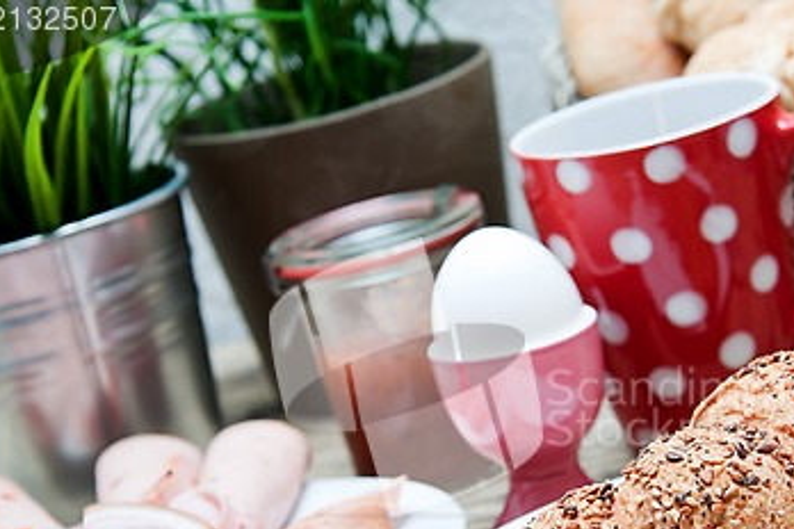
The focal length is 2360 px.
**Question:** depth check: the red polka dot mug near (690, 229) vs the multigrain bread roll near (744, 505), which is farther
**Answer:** red polka dot mug

